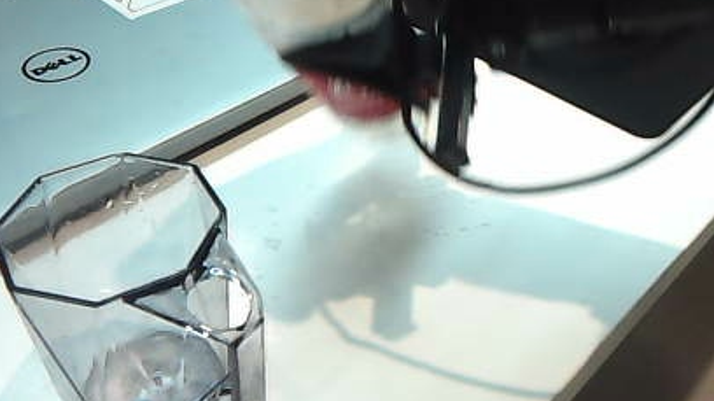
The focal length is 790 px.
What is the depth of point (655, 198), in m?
0.481
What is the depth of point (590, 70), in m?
0.579
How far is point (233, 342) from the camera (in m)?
0.289
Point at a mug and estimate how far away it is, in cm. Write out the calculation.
Location: (140, 296)
Edges: (40, 349), (243, 267)
Span in pixels = √((243 - 40)² + (349 - 267)²) = 219 px
Actual span ≈ 7.7 cm
Depth = focal length · actual span / span in pixels = 790 · 7.7 / 219 = 27.8 cm
